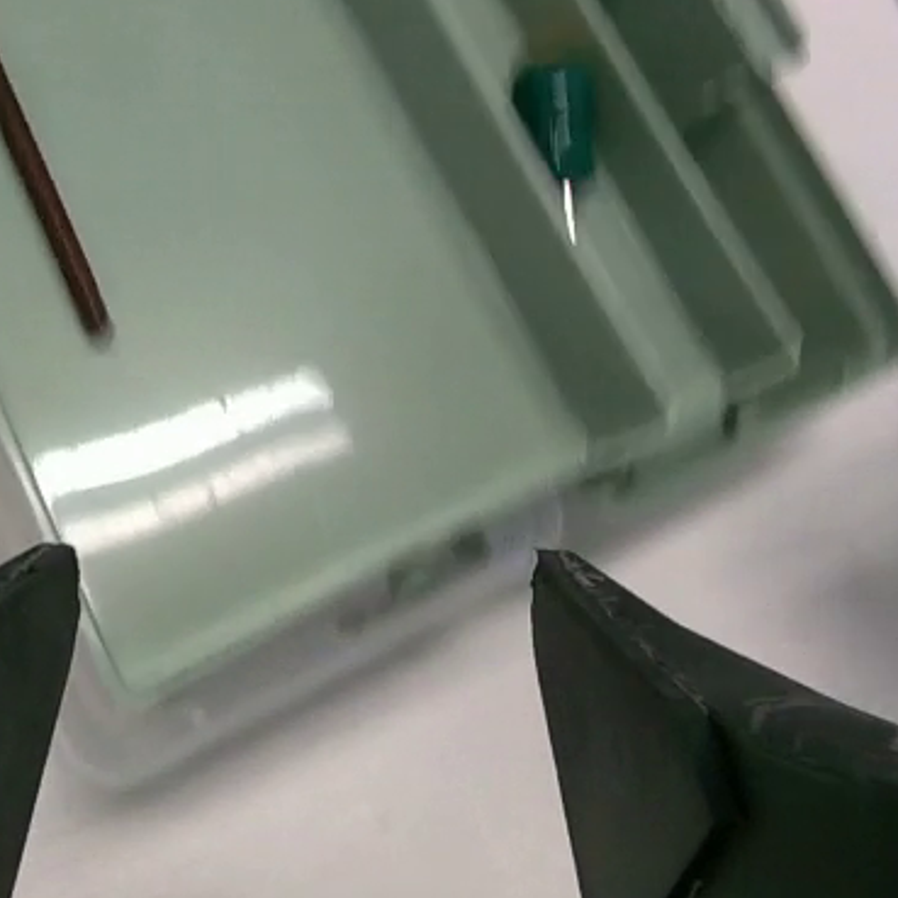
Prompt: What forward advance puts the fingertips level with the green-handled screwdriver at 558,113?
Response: 0.27 m.

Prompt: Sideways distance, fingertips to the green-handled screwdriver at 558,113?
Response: Right: 0.09 m.

